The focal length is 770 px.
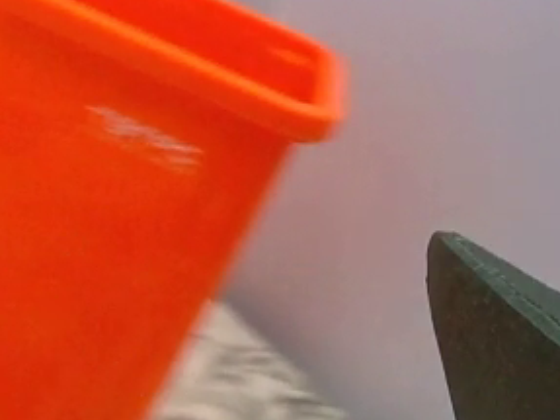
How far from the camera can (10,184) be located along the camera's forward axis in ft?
1.76

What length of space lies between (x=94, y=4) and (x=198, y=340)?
0.40 meters

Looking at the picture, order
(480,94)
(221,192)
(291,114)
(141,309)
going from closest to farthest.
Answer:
1. (291,114)
2. (221,192)
3. (141,309)
4. (480,94)

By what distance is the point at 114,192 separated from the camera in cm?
52.9

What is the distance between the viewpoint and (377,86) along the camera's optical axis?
2.950 ft

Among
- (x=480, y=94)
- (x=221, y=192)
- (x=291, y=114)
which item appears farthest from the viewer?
(x=480, y=94)

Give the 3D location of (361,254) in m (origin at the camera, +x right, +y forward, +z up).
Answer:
(0.096, 0.925, -0.052)

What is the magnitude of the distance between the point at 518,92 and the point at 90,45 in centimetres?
49.4

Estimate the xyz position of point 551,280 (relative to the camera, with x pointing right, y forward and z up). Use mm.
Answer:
(274, 800, -70)

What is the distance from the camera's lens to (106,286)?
560 millimetres

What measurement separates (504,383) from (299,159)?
33.86 inches

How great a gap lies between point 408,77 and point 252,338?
371 millimetres

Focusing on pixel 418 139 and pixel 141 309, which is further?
pixel 418 139

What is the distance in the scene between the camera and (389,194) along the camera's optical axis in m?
0.90

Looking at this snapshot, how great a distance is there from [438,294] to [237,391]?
2.412ft

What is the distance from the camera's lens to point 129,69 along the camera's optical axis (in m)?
0.49

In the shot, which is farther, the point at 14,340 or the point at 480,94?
the point at 480,94

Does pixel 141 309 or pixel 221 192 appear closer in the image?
pixel 221 192

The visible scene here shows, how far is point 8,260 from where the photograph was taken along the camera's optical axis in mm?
561

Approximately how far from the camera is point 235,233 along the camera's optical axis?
538mm

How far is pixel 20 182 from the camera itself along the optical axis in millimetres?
535

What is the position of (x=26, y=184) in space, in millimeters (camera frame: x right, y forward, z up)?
(-181, 535, 18)

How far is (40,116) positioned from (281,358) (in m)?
0.53
